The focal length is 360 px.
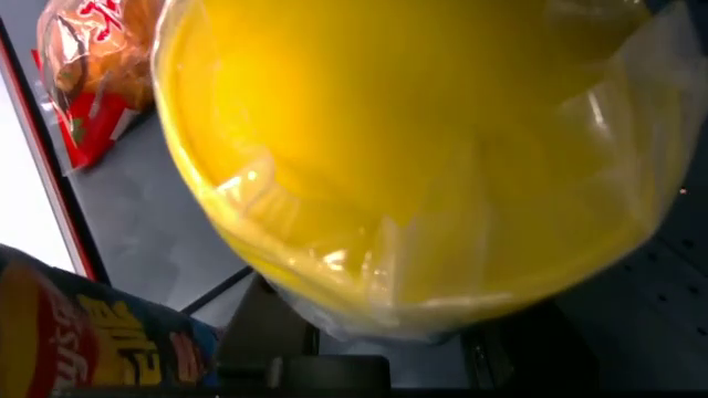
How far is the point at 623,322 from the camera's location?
0.764ft

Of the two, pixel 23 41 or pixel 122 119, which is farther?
pixel 23 41

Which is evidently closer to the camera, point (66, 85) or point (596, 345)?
point (596, 345)

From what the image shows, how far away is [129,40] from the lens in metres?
0.27

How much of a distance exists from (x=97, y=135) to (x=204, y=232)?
5.10 inches

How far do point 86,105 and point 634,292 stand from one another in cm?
42.5

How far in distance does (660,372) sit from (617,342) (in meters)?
0.03

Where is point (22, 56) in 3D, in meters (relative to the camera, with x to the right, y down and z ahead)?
(-0.340, -0.150, 0.380)

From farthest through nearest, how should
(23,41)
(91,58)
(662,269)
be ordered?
(23,41) → (91,58) → (662,269)

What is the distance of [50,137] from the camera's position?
0.33 meters

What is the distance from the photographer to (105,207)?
28.9 centimetres

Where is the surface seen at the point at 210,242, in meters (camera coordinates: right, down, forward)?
(-0.104, 0.031, 0.271)

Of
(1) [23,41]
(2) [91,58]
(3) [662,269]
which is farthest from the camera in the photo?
(1) [23,41]

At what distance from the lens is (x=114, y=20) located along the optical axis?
263mm

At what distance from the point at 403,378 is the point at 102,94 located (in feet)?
1.02

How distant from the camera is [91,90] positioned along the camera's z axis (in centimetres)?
28.8

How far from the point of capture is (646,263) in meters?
0.22

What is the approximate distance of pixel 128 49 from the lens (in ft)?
0.90

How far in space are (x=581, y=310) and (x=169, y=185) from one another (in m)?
0.32

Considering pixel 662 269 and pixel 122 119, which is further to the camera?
pixel 122 119

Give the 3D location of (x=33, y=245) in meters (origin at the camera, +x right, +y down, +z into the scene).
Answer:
(-0.244, 0.035, 0.281)

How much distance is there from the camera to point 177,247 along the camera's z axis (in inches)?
10.64

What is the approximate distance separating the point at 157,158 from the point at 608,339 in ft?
1.18
